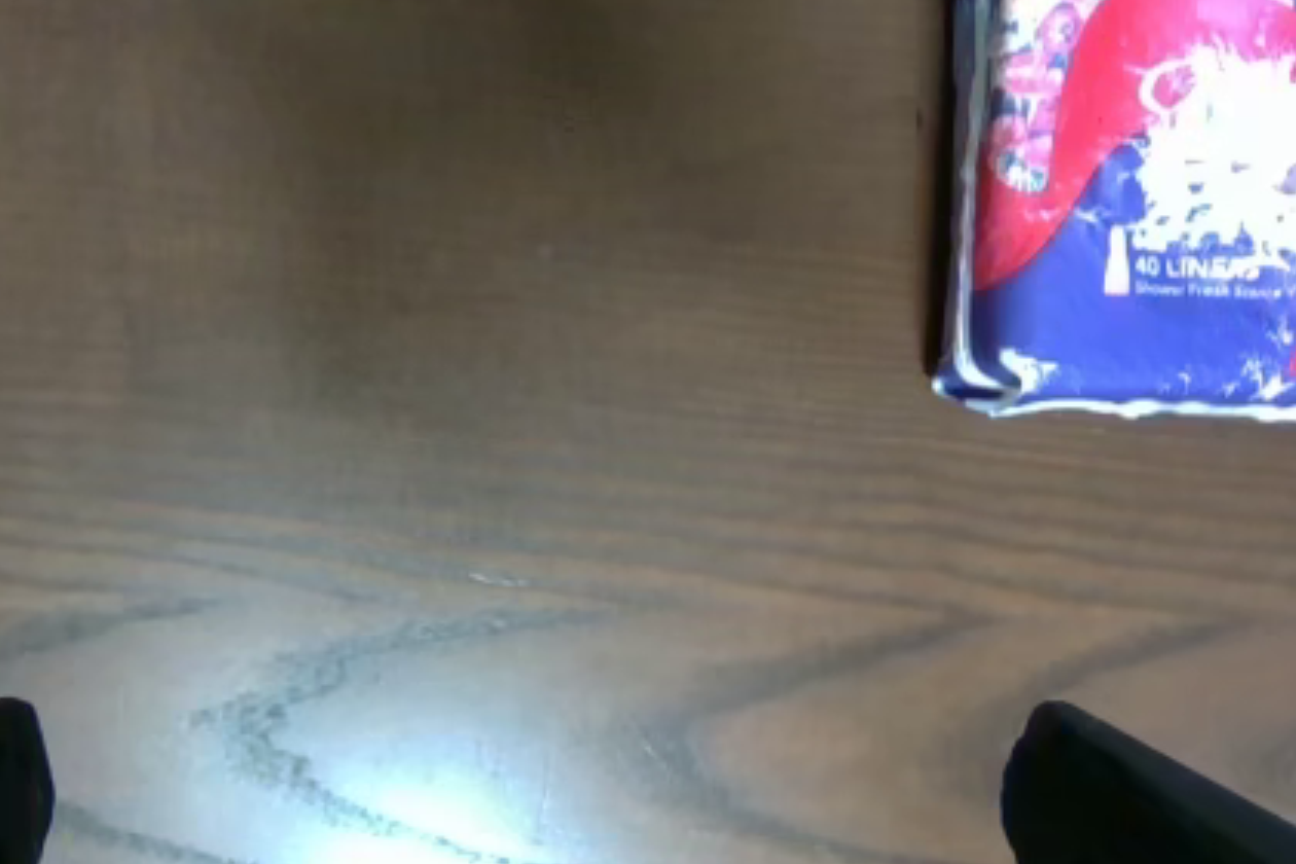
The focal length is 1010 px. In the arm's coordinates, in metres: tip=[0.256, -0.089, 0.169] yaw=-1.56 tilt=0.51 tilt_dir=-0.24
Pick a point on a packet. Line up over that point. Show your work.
Packet: at (1220, 229)
Spot straight below the gripper: (429, 549)
Offset right in the picture ≈ 0.184 m
Offset up in the picture ≈ 0.083 m
Picture right, in the arm's axes = (cos(yaw), sin(yaw)) = (cos(-1.56), sin(-1.56)) = (0.011, -1.000)
Picture up, in the arm's axes = (-sin(yaw), cos(yaw)) = (1.000, 0.011)
Move = offset right · picture right + offset up · picture up = 0.184 · (0.011, -1.000) + 0.083 · (1.000, 0.011) = (0.085, -0.183) m
New position = tip + move = (0.256, -0.089) + (0.085, -0.183) = (0.341, -0.272) m
Distance to move = √(0.085² + (-0.183)²) = 0.202 m
Lined up to begin with (within 0.02 m)? 0.202 ≥ 0.02, so no
